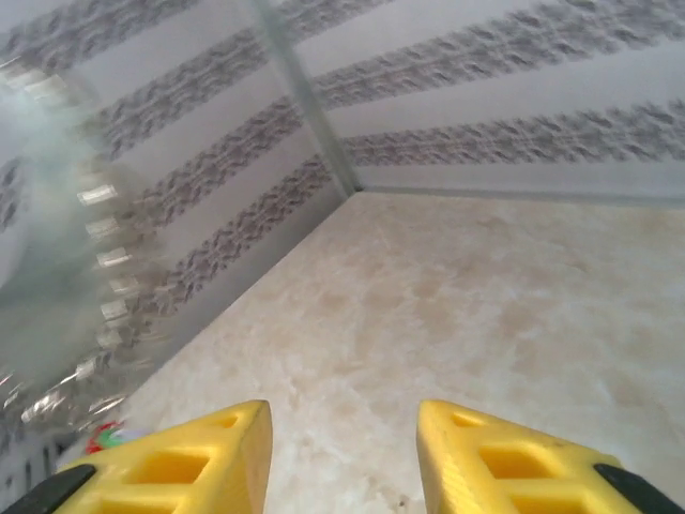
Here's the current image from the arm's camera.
Query: Is it the case that the spot at 257,203 lies farther from the camera than the spot at 645,220?
Result: yes
Query: What depth does the camera see the spot at 353,181 at? [metres]
Result: The picture puts the spot at 353,181 at a depth of 0.939 m.
Query: Between the spot at 554,155 and the spot at 405,486, what's closest to the camera?
Result: Of the two, the spot at 554,155 and the spot at 405,486, the one nearest the camera is the spot at 405,486.
